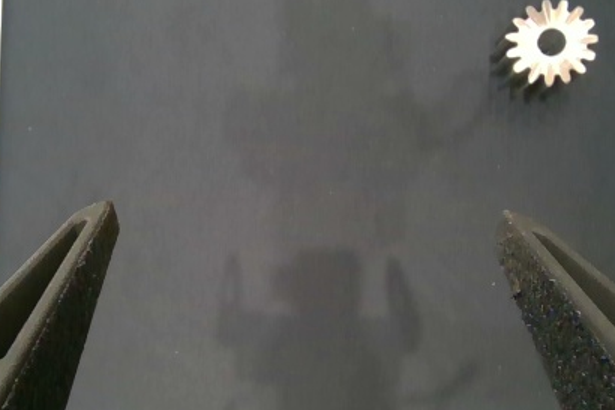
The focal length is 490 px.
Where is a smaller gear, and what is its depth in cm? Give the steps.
Location: (551, 41)
Endpoints: (512, 43), (594, 43)
Size in pixels = 594 − 512 = 82 px
Physical size ≈ 4.7 cm
Distance = focal length × physical size ÷ size in pixels = 490 × 4.7 ÷ 82 = 28.1 cm
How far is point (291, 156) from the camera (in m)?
0.333
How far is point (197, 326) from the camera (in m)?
0.341
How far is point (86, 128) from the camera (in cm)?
35.1
